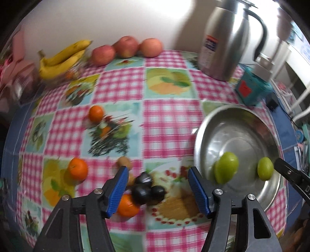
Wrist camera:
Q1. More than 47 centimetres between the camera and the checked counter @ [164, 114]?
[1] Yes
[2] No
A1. 2

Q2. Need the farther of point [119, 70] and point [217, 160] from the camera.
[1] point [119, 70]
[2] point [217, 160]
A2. 1

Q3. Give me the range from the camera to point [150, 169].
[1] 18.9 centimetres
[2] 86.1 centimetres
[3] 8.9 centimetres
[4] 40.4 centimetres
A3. 1

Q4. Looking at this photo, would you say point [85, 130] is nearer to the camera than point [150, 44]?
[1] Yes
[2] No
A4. 1

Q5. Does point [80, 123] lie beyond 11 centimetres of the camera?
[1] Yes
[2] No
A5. 1

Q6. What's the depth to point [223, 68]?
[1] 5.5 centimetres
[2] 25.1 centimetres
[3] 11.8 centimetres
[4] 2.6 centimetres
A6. 2

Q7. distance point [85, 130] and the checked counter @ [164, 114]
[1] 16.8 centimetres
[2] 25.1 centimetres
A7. 1

